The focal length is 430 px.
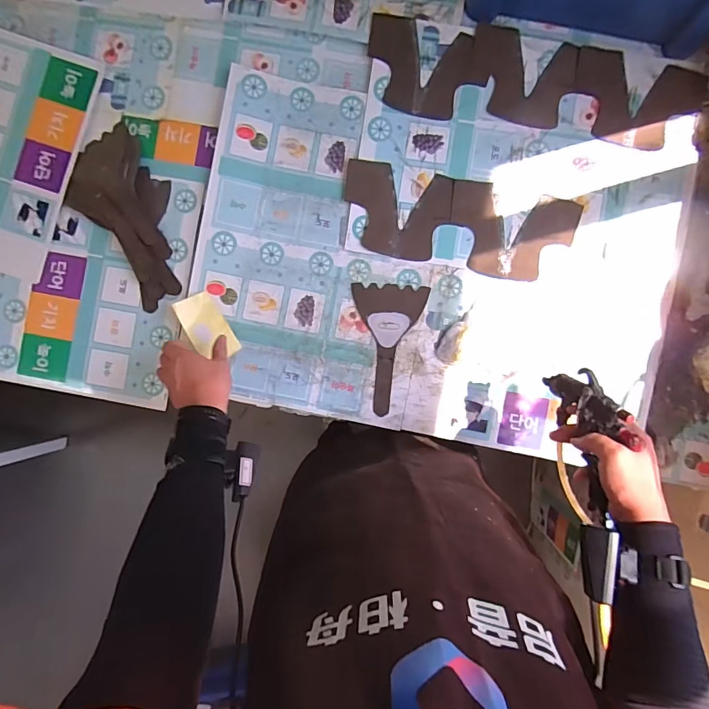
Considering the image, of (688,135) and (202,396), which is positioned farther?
(688,135)

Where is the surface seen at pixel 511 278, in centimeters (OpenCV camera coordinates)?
(25.4, -12.1, 68.7)

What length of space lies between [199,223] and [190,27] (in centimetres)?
34.5

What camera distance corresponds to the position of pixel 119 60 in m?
0.765

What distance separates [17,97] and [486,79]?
79.2 centimetres

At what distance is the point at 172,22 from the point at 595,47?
0.705 meters

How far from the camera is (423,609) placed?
29.8 centimetres

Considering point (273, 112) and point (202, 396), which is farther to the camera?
point (273, 112)

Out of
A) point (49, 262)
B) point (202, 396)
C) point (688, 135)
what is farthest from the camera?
point (49, 262)

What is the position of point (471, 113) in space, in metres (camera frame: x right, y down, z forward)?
(0.190, -0.390, 0.700)

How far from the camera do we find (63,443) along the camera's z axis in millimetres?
1493

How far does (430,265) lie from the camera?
27.64 inches

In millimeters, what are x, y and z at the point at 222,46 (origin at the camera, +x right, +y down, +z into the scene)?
(-223, -521, 751)

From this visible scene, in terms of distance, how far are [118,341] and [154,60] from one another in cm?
48.4

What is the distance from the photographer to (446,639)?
0.888 ft

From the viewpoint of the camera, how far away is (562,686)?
0.911 ft

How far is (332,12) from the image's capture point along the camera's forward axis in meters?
0.725

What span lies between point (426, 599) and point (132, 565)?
10.72 inches

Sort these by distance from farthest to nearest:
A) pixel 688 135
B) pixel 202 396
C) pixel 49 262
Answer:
pixel 49 262 > pixel 688 135 > pixel 202 396

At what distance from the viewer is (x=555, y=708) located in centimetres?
25.5

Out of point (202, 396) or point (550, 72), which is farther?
point (550, 72)

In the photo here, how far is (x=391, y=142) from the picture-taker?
2.331 ft

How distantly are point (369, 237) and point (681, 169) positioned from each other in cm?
49.9
